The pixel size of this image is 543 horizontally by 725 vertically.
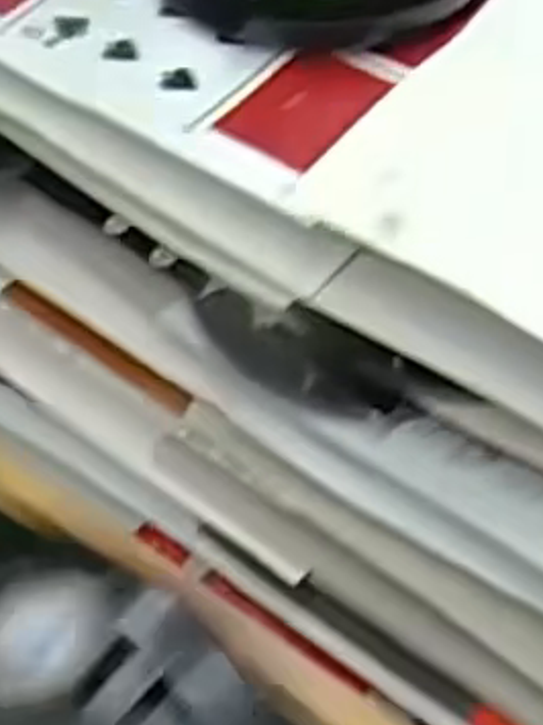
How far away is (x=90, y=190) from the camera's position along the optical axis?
41.6 centimetres

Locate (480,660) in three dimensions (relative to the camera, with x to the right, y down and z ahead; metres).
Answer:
(0.072, 0.104, 0.396)

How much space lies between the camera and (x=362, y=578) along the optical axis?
0.41 meters

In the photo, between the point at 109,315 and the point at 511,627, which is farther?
the point at 109,315

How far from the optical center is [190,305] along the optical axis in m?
0.41

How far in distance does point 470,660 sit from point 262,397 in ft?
0.39

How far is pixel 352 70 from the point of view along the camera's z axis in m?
0.40

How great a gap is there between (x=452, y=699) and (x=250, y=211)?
187mm

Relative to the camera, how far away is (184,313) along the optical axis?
1.362 ft

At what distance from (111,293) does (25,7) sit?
110 mm

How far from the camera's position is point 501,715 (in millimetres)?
399

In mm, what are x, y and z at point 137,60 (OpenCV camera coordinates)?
(-48, -108, 413)

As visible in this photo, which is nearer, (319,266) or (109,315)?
(319,266)

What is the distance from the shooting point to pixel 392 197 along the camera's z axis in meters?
0.36

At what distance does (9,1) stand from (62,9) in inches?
0.85

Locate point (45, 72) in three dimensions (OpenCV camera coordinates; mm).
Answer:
(-82, -104, 413)

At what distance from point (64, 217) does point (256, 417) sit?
0.364 ft

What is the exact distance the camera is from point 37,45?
1.368ft

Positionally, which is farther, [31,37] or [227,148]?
[31,37]

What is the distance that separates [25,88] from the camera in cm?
41.5
